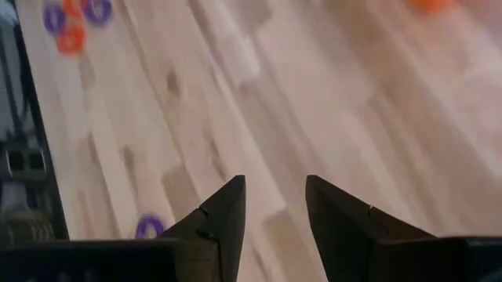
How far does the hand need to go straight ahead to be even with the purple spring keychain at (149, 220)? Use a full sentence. In the gripper's forward direction, the gap from the tips to the purple spring keychain at (149, 220) measures 0.168 m.
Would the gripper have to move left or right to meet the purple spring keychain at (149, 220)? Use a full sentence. In the photo, the purple spring keychain at (149, 220) is found to the left of the gripper.
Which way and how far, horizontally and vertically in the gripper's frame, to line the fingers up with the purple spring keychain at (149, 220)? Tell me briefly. You'd move 0.144 m left and 0.148 m down.
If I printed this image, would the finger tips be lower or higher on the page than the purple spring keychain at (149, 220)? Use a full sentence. The finger tips are higher in the image.
